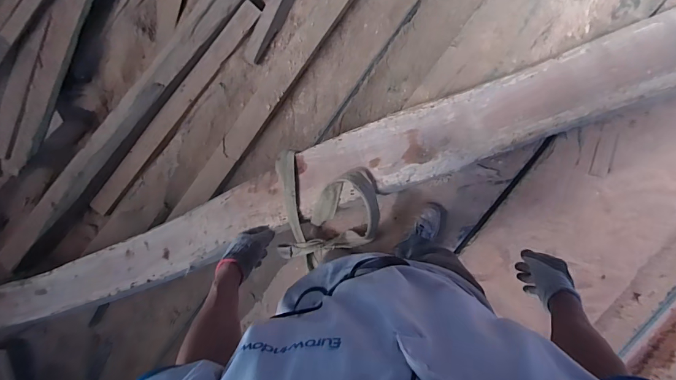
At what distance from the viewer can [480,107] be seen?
1229mm

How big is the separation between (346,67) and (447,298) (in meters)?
1.594

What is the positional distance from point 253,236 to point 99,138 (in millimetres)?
1574

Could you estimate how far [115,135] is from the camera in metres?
1.849

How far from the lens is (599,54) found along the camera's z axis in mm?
1104

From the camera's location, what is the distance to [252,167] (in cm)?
186.6

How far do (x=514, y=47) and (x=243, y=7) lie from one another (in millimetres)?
1259

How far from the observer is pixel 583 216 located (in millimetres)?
1320

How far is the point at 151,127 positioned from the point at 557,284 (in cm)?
189.5

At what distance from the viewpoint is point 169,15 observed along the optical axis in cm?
191.4

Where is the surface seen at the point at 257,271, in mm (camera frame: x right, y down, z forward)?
(-422, 429, 1949)

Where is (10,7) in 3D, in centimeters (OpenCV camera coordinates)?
(-154.6, -86.5, 174.4)

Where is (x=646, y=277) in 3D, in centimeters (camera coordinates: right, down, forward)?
(128.1, 36.6, 153.5)

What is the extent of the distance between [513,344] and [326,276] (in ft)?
1.148

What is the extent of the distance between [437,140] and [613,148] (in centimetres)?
62.6

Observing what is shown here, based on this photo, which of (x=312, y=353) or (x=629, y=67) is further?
(x=629, y=67)

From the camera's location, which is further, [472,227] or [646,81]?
[472,227]

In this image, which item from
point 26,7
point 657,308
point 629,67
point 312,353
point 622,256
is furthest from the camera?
point 26,7

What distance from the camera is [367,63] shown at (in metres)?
1.822

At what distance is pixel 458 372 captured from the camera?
268mm

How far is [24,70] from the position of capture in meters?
1.801

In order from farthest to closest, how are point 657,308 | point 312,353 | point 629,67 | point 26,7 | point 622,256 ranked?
point 26,7, point 657,308, point 622,256, point 629,67, point 312,353

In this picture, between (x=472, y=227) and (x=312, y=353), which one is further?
(x=472, y=227)
